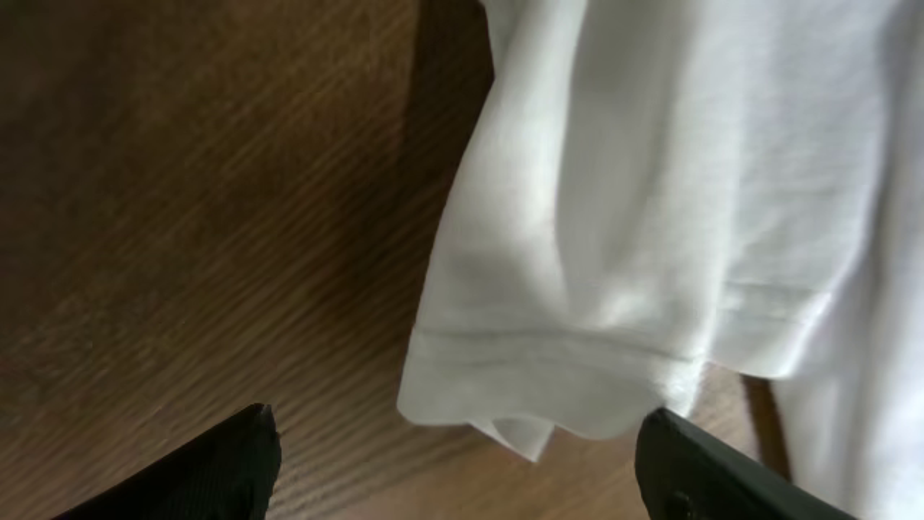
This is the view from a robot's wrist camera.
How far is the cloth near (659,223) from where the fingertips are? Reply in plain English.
I estimate 5.6 centimeters.

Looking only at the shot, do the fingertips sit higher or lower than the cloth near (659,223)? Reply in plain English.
In the shot, the fingertips appear lower than the cloth near (659,223).

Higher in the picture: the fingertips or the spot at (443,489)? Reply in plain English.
The fingertips are higher in the picture.

